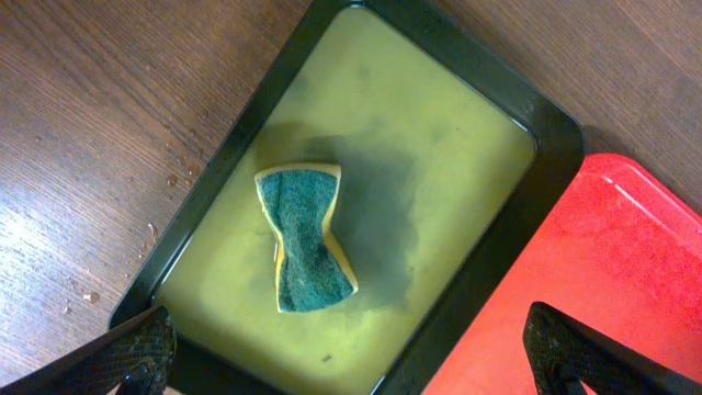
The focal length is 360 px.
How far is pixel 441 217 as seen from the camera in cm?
25.6

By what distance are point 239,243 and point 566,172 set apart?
0.716 feet

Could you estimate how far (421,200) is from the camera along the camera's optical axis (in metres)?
0.253

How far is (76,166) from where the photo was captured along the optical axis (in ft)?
0.738

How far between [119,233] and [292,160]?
0.123 metres

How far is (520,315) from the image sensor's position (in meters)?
0.273

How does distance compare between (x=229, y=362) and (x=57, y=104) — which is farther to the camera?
(x=229, y=362)

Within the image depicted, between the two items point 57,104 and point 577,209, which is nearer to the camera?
point 57,104

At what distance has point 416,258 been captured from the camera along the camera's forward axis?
258 mm

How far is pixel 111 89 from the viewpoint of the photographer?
8.73 inches

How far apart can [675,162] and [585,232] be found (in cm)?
9.0

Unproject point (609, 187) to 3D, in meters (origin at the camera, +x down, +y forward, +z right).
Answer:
(-0.009, 0.265, 0.193)

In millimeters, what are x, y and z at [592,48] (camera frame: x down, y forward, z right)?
(-109, 256, 175)

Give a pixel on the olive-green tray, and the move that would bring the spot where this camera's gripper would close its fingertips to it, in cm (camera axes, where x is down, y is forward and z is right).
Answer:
(351, 368), offset (9.2, 16.8, 0.1)

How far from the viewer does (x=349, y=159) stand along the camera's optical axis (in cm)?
24.4

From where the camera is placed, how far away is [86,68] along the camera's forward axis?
0.219 meters

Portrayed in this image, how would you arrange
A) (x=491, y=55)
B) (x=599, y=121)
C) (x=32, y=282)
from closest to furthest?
(x=491, y=55) < (x=32, y=282) < (x=599, y=121)

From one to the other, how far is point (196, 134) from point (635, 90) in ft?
1.041
